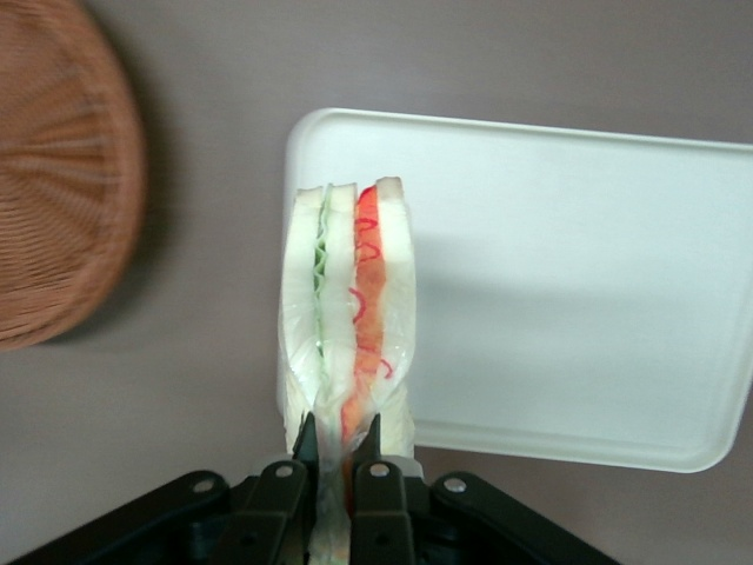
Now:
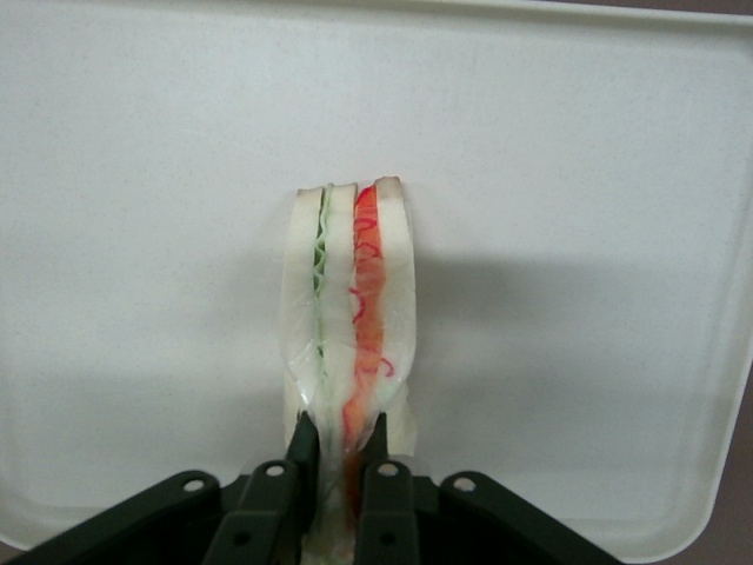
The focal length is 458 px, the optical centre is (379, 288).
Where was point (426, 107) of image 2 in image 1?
[570, 186]
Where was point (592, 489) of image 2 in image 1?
[654, 423]
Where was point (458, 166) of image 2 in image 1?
[586, 220]
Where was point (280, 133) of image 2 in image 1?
[486, 197]
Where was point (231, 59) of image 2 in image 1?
[463, 156]
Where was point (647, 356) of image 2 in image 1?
[695, 339]
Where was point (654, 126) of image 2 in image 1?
[706, 201]
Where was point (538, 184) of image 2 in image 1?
[633, 232]
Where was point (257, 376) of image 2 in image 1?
[453, 336]
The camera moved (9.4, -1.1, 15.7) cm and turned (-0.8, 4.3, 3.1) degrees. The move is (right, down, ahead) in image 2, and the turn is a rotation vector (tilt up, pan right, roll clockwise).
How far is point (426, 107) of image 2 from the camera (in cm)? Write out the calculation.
Same point in image 1: (570, 186)
Lens distortion: small
With the camera's turn undone = (570, 186) rotated by (0.8, -4.3, -3.1) degrees = (526, 173)
Disparity in x = 526 - 426 = 100 px
Pixels from centre = 526 - 379 = 147 px
Depth = (focal length * move right - pixels from centre * move ahead) / disparity = (458 * 9.4 - 147 * 15.7) / 100 = (4305.2 - 2307.9) / 100 = 1997.3 / 100 = 20.0 cm
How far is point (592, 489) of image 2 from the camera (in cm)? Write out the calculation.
Same point in image 1: (654, 423)
Lens distortion: small
With the camera's turn undone = (654, 423) rotated by (0.8, -4.3, -3.1) degrees = (615, 397)
Disparity in y = 397 - 489 = -92 px
Pixels from centre = 397 - 288 = 109 px
Depth = (focal length * move down - pixels from centre * move ahead) / disparity = (458 * (-1.1) - 109 * 15.7) / (-92) = (-503.8 - 1711.3) / (-92) = -2215.1 / (-92) = 24.1 cm
